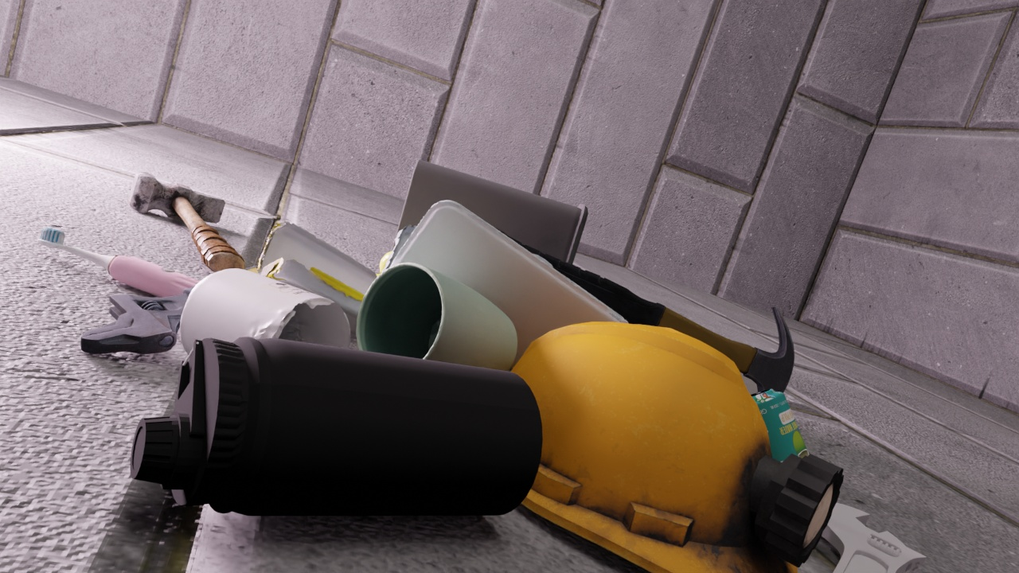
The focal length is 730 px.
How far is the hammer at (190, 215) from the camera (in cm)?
89.1
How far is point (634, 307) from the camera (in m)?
0.710
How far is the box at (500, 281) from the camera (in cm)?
65.7
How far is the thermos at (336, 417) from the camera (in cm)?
38.4
